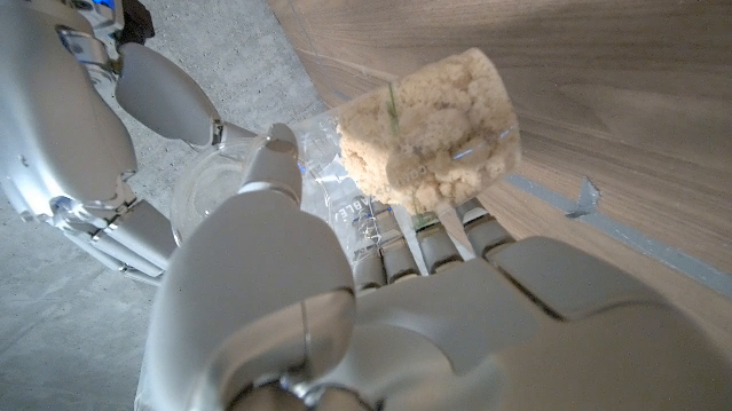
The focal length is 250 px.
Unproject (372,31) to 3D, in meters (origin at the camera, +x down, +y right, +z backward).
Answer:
(-0.204, 0.008, -0.331)

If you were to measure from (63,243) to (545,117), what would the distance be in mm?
1163

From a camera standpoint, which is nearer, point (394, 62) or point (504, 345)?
point (504, 345)

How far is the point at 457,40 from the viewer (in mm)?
221

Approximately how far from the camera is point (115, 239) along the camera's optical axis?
0.435ft

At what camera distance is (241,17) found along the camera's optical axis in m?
0.693

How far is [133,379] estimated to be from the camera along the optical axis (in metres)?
1.041

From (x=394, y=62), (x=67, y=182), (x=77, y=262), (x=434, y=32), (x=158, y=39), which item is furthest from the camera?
(x=77, y=262)

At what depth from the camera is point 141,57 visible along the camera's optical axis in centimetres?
14.9

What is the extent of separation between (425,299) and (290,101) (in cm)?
88.8

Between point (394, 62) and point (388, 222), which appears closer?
point (388, 222)

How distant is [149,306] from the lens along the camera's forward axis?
3.055 feet

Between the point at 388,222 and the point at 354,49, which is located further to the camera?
the point at 354,49

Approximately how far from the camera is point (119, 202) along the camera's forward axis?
0.131 meters

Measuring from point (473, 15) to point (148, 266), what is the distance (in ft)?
0.879

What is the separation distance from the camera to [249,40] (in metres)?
0.722

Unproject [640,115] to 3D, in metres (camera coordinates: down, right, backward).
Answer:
(-0.045, 0.150, -0.144)

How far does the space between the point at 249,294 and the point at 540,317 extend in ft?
0.195

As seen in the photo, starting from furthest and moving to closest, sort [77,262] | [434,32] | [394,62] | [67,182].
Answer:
[77,262] → [394,62] → [434,32] → [67,182]

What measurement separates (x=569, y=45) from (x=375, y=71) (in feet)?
0.924

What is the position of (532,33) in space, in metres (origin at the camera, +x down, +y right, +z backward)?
(-0.100, 0.105, -0.167)

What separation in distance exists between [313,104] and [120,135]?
794 mm

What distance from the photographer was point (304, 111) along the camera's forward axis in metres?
0.875
